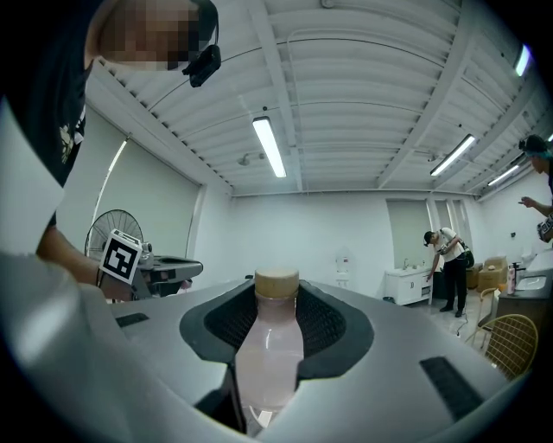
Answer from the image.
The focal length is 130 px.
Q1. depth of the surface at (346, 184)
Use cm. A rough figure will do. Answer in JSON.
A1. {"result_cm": 288}

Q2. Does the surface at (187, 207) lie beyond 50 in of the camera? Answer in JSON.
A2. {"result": true}

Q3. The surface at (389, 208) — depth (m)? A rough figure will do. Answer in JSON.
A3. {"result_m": 2.65}

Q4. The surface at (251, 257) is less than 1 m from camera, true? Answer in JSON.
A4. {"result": false}

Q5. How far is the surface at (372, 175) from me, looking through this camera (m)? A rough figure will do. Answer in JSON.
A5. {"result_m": 2.52}

